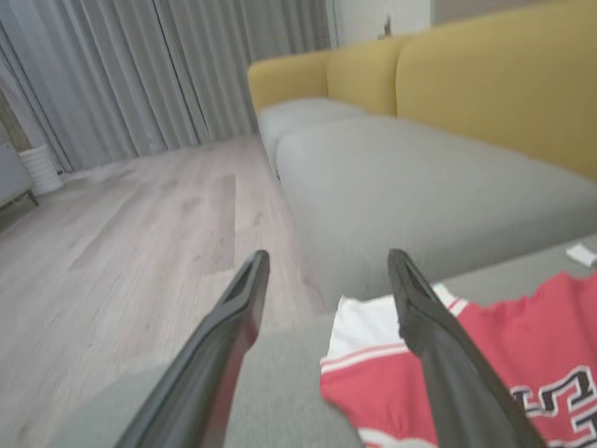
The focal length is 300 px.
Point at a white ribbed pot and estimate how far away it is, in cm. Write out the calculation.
Position in the image: (37, 157)
Endpoints: (33, 148), (49, 192)
Size in the image = √((49 − 33)² + (192 − 148)²) = 47 px
True size ≈ 35.1 cm
Distance = focal length × true size / size in the image = 300 × 35.1 / 47 = 224.0 cm
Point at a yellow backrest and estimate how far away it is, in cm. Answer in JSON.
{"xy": [581, 81], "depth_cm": 61.3}
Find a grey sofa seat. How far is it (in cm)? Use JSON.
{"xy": [393, 184], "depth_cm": 64.0}
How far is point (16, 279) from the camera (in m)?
1.26
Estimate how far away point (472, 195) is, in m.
0.56
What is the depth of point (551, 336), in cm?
24.8
